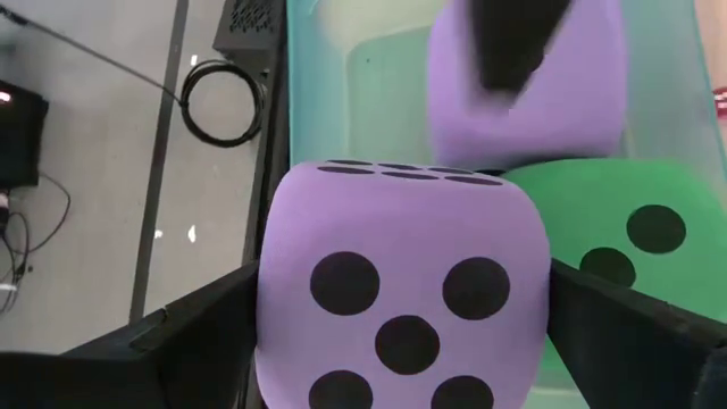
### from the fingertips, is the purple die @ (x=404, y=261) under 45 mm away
Yes.

